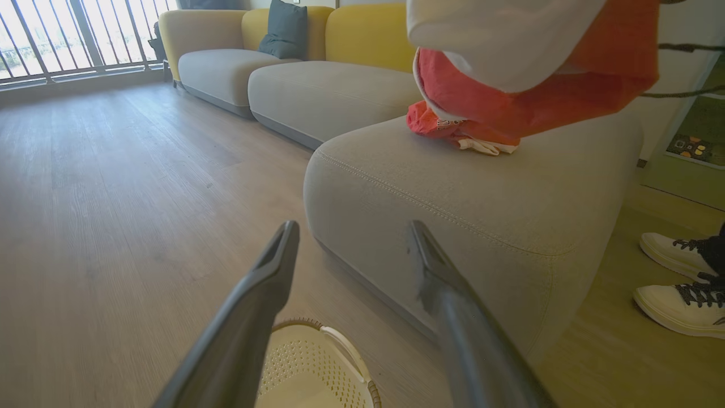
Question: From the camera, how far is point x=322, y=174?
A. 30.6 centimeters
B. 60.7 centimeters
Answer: B

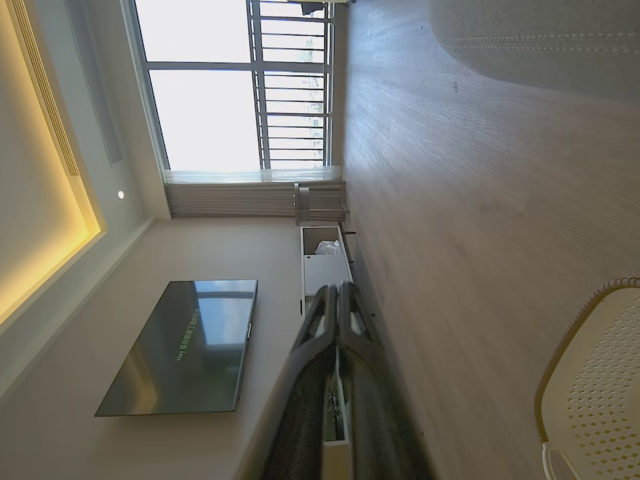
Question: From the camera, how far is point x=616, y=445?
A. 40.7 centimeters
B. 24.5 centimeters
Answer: A

